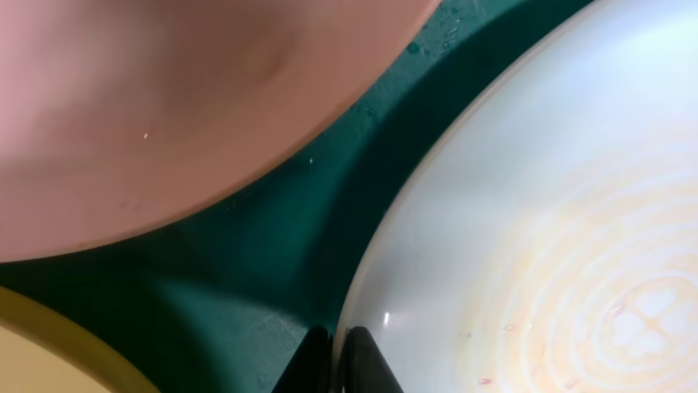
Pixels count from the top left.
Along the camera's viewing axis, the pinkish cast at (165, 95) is 8 cm out.
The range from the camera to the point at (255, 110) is 7 cm.
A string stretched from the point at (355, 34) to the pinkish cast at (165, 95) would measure 4 cm.
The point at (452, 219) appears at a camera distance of 9 cm.
